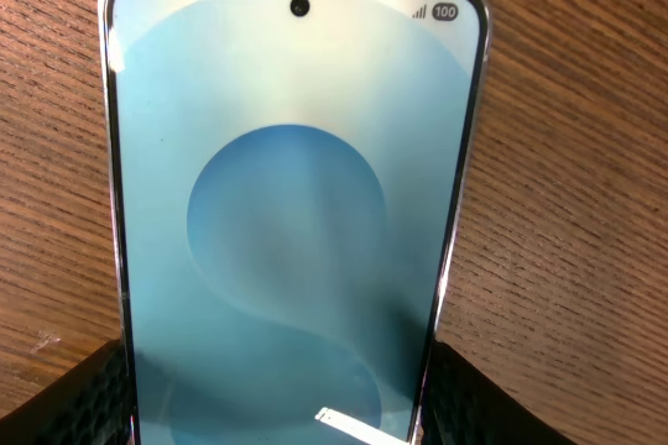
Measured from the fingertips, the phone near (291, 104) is sixty millimetres away.
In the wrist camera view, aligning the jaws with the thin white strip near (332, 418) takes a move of fourteen millimetres right and ten millimetres down.
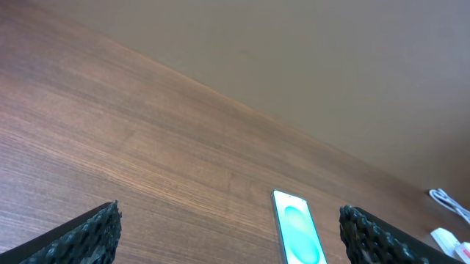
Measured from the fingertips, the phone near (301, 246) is two hundred seventy-seven millimetres away.
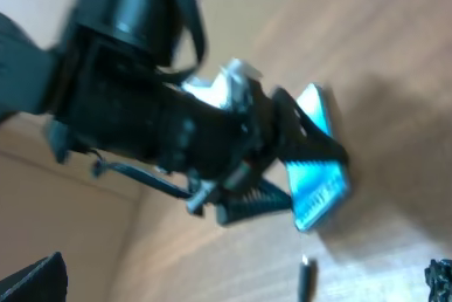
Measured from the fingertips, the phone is two hundred thirty-two millimetres away.
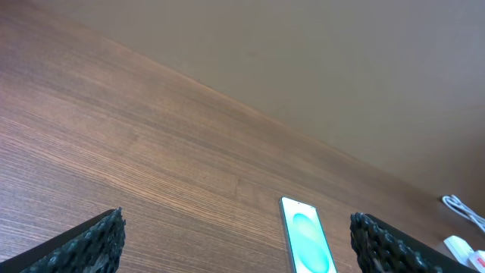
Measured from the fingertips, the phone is two hundred eighty-one millimetres away.
